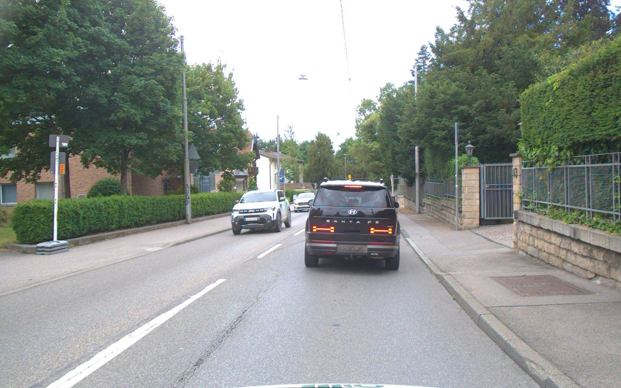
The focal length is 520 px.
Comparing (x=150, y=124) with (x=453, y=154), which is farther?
(x=150, y=124)

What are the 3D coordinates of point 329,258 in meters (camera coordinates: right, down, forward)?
(0.27, 1.25, 10.07)

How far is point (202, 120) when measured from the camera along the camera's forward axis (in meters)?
35.2

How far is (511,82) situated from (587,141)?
41.4ft

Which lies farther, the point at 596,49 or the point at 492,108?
the point at 492,108

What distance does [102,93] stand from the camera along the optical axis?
69.6ft

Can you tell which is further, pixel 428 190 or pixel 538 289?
pixel 428 190

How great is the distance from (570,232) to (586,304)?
227 cm

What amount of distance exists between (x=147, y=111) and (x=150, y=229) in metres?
4.70

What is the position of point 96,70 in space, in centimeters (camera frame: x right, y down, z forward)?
(-923, -481, 2201)

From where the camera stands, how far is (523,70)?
20004 mm

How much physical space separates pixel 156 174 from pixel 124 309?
29589 mm

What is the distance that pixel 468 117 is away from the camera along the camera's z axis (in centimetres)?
2049

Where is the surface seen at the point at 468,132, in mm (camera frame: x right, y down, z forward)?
(5925, -2155, 20210)

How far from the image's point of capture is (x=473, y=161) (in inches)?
718

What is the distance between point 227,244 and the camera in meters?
15.7

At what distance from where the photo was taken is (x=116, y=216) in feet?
63.9

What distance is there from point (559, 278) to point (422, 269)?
2973 mm

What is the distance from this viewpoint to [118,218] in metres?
19.7

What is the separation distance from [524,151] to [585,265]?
12.5 ft

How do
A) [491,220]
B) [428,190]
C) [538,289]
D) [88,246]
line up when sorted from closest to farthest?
[538,289], [88,246], [491,220], [428,190]

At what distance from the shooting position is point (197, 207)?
2885cm

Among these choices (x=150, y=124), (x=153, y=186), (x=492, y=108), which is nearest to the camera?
(x=492, y=108)
